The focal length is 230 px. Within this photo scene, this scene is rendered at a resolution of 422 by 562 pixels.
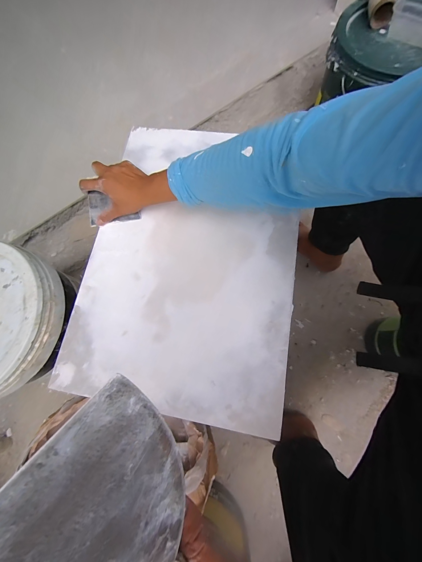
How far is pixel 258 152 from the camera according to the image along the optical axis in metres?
0.298

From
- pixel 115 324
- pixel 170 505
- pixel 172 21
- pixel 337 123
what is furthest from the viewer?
pixel 172 21

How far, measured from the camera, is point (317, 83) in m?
0.847

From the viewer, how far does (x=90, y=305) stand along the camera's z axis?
452mm

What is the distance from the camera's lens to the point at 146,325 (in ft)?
1.390

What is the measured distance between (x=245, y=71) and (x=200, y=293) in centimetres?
90.6

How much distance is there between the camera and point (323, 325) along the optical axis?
72.5 cm

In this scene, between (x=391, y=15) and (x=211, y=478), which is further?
(x=391, y=15)

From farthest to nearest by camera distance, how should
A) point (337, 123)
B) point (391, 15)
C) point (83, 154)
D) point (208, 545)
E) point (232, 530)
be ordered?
point (83, 154) > point (391, 15) > point (232, 530) > point (337, 123) > point (208, 545)

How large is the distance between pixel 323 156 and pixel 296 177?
0.046m

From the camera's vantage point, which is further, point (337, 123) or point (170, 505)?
point (337, 123)

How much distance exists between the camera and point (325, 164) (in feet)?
0.780

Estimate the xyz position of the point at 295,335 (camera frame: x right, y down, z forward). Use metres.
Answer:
(0.269, 0.172, 0.723)

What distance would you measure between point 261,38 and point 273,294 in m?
1.056

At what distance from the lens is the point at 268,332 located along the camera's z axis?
0.404m

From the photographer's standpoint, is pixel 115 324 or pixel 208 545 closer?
pixel 208 545

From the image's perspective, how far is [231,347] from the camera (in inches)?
15.92

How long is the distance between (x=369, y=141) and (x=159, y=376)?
1.362 feet

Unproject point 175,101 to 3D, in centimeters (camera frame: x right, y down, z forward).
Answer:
(-12.5, -62.8, 79.6)

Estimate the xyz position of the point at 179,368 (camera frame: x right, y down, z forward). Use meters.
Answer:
(-0.054, 0.154, 0.400)

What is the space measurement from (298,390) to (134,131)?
82.9 centimetres

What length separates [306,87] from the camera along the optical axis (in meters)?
0.846

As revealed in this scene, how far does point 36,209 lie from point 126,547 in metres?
1.034
